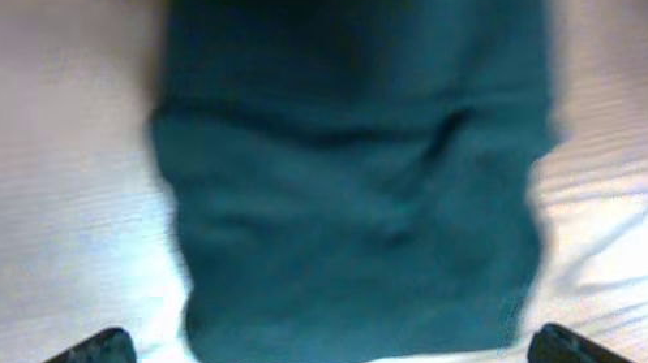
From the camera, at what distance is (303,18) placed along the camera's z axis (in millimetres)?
214

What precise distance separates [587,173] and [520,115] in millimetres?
65

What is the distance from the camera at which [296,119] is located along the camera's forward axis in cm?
22.1

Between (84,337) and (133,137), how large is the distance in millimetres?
105

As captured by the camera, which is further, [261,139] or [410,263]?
[410,263]

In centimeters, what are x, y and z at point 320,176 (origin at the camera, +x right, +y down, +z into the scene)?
(-0.2, -0.3, 22.8)

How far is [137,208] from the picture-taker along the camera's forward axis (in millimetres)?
209

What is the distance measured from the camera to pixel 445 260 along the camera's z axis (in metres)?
0.25

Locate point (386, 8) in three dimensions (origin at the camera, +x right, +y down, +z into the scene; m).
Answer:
(0.033, -0.090, 0.223)

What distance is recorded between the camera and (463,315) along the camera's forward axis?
262 millimetres

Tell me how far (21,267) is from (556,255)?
304 millimetres

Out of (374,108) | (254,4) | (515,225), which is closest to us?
(254,4)

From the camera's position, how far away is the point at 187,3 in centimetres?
20.1

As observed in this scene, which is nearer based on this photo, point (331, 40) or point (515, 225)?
point (331, 40)

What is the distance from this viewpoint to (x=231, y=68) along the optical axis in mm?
210

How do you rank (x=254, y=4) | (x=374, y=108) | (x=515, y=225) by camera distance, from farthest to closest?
(x=515, y=225), (x=374, y=108), (x=254, y=4)

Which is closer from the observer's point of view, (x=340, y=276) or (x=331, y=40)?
(x=331, y=40)

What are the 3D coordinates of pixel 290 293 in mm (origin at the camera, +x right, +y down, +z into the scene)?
(-19, 62, 233)

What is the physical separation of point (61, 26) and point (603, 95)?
299mm

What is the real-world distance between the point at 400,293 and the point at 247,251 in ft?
0.31

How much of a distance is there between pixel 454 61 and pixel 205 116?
0.452 feet

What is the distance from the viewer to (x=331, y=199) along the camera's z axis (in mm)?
232

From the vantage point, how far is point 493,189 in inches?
9.98
